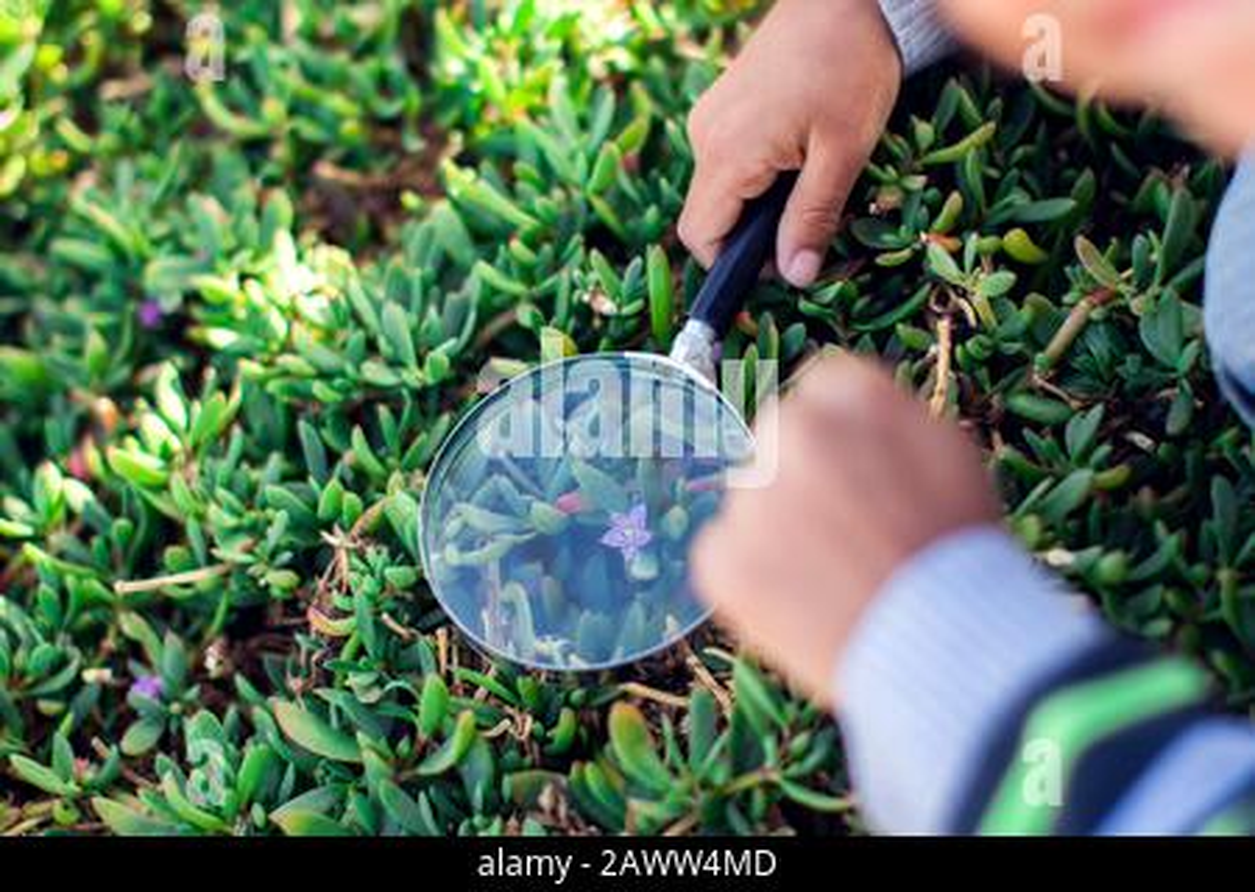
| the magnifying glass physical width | 8.0 centimetres |
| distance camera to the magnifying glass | 60.2 centimetres |
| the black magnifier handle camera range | 62.2 centimetres |
